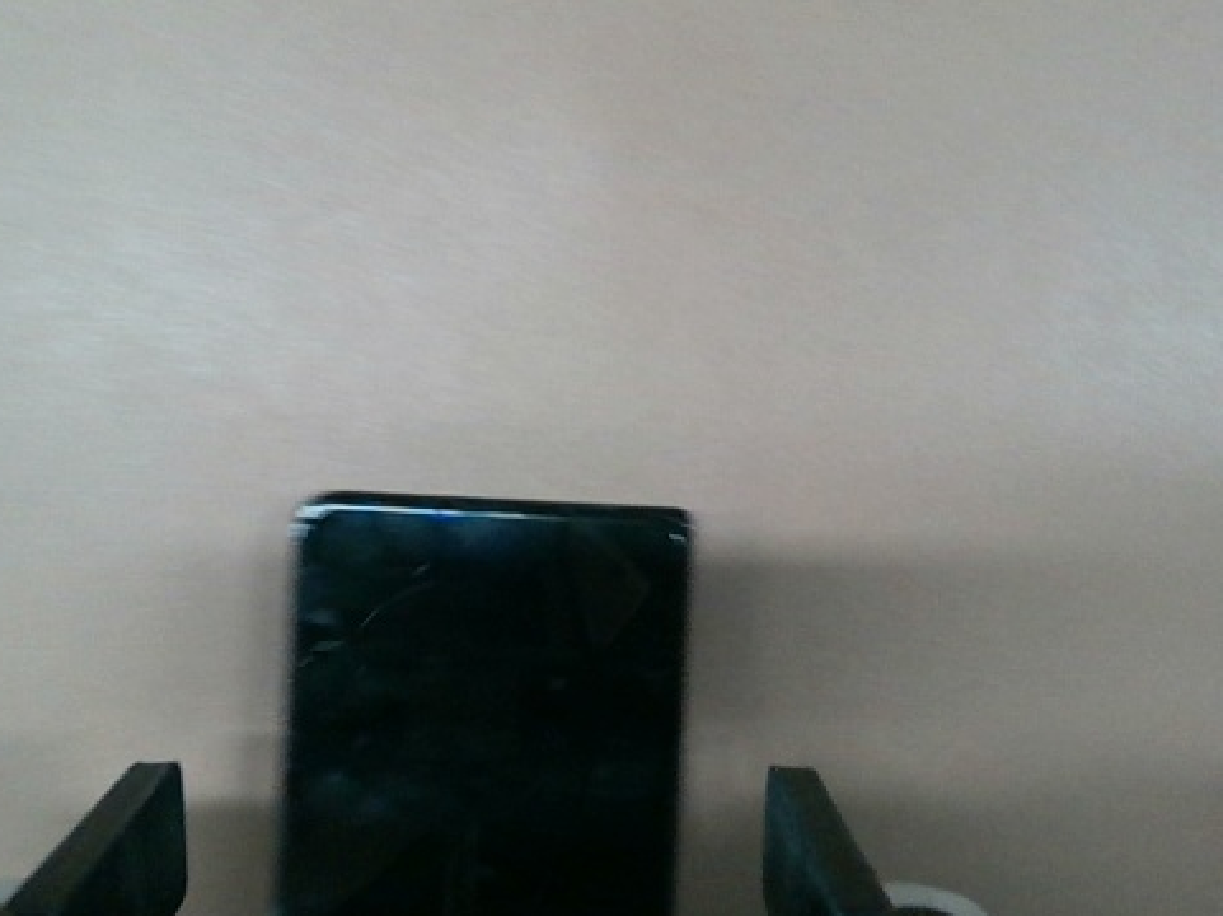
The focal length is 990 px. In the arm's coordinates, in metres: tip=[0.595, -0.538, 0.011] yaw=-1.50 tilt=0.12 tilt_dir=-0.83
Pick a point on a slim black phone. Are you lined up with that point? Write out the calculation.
Slim black phone: at (479, 764)
Where the gripper would land: (477, 788)
Gap right in the image ≈ 0.000 m
Gap up in the image ≈ 0.005 m
Image right, in the arm's axes = (cos(yaw), sin(yaw)) = (cos(-1.50), sin(-1.50)) = (0.071, -0.997)
Image up, in the arm's axes = (-sin(yaw), cos(yaw)) = (0.997, 0.071)
Move = gap right × image right + gap up × image up = 0.000 × (0.071, -0.997) + 0.005 × (0.997, 0.071) = (0.005, 0.000) m
Target = tip + move = (0.595, -0.538) + (0.005, 0.000) = (0.600, -0.538) m
Length of the move = √(0.005² + 0.000²) = 0.005 m
Lined up (within 0.02 m)? 0.005 < 0.02, so yes
